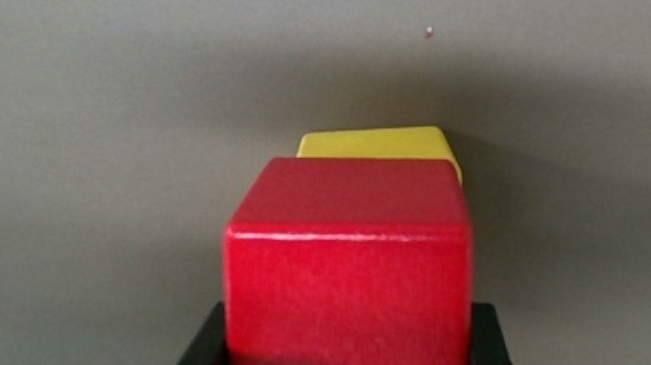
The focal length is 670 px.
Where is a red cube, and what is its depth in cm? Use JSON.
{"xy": [348, 251], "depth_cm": 13.4}
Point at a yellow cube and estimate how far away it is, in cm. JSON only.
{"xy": [406, 141], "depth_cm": 22.4}
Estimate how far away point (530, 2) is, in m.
0.23
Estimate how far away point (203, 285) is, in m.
0.25
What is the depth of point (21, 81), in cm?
22.9
